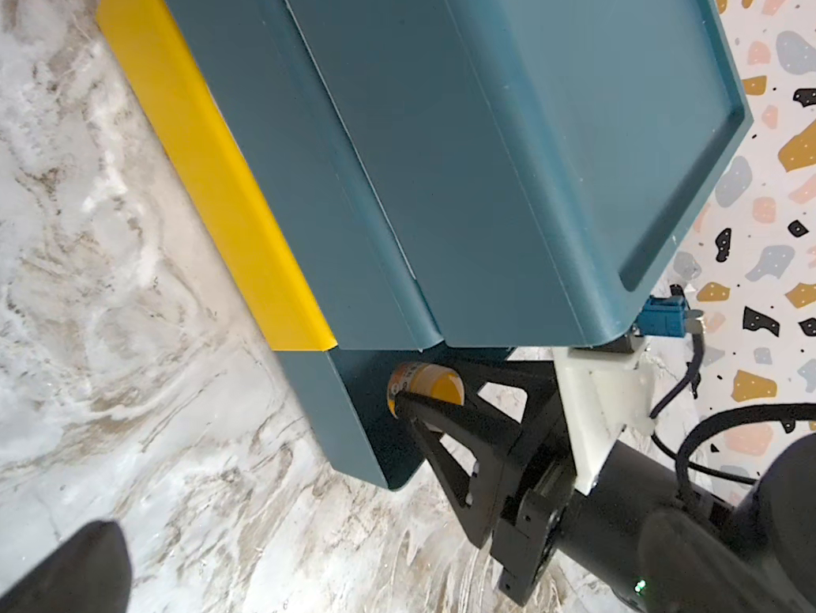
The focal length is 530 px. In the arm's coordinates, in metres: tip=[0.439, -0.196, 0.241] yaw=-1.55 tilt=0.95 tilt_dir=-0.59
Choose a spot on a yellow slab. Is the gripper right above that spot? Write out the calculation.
Yellow slab: at (147, 41)
Going straight down, the gripper lands at: (102, 447)
Gap right in the image ~ -0.015 m, ignoring height (the point only appears right of the landing spot because of the viewpoint)
Gap up in the image ~ 0.177 m
Image right, in the arm's axes = (cos(yaw), sin(yaw)) = (cos(-1.55), sin(-1.55)) = (0.021, -1.000)
Image up, in the arm's axes = (-sin(yaw), cos(yaw)) = (1.000, 0.021)
Move = gap right * image right + gap up * image up = -0.015 * (0.021, -1.000) + 0.177 * (1.000, 0.021) = (0.177, 0.019) m
Goal = tip + move = (0.439, -0.196) + (0.177, 0.019) = (0.616, -0.177) m
Distance to move = sqrt(0.177**2 + 0.019**2) = 0.178 m
Lined up (within 0.02 m)? 0.178 >= 0.02, so no
